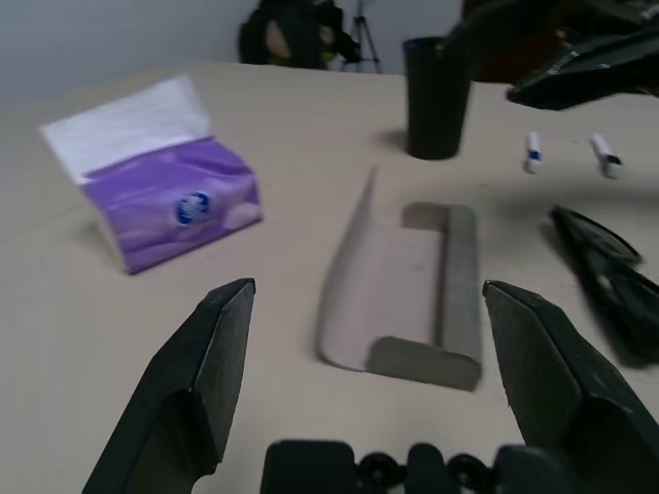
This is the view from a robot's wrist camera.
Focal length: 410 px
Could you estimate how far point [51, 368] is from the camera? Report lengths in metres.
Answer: 0.231
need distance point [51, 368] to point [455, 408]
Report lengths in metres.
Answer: 0.224
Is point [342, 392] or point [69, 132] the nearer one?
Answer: point [342, 392]
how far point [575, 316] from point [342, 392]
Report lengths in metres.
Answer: 0.147
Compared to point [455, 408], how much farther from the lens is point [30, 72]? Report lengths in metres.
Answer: 1.007
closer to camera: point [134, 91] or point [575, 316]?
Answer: point [575, 316]
